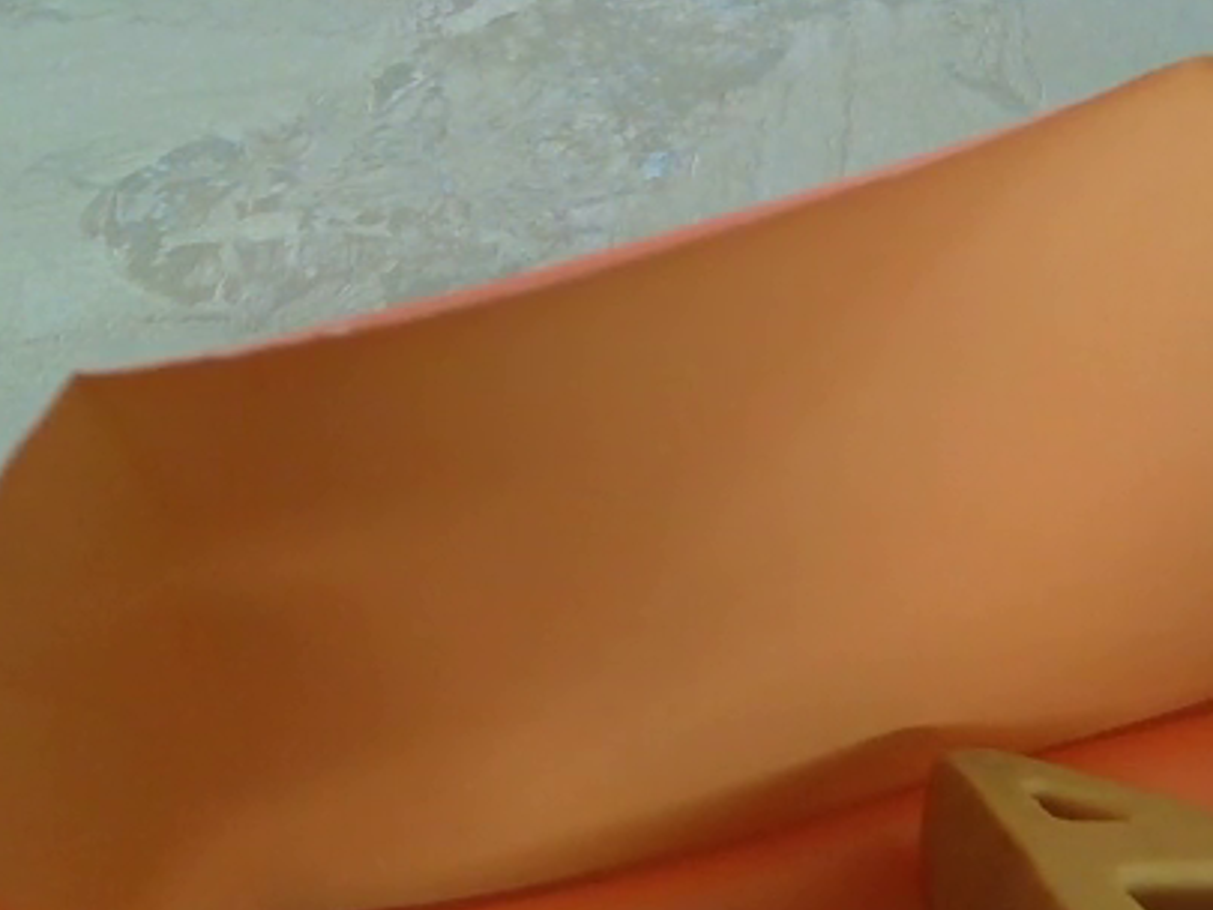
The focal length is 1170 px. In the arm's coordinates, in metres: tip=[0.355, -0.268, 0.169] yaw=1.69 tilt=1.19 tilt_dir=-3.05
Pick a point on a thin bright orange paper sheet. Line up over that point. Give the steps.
Thin bright orange paper sheet: at (426, 707)
Where the gripper would land: (600, 810)
Error right in the image ≈ -0.012 m
Error up in the image ≈ -0.003 m
Image right, in the arm's axes = (cos(yaw), sin(yaw)) = (cos(1.69), sin(1.69)) = (-0.119, 0.993)
Image up, in the arm's axes = (-sin(yaw), cos(yaw)) = (-0.993, -0.119)
Move = error right × image right + error up × image up = -0.012 × (-0.119, 0.993) + (-0.003) × (-0.993, -0.119) = (0.004, -0.012) m
Target = tip + move = (0.355, -0.268) + (0.004, -0.012) = (0.359, -0.280) m
Distance to move = √(0.004² + (-0.012)²) = 0.013 m
Lined up already (within 0.02 m)? 0.013 < 0.02, so yes
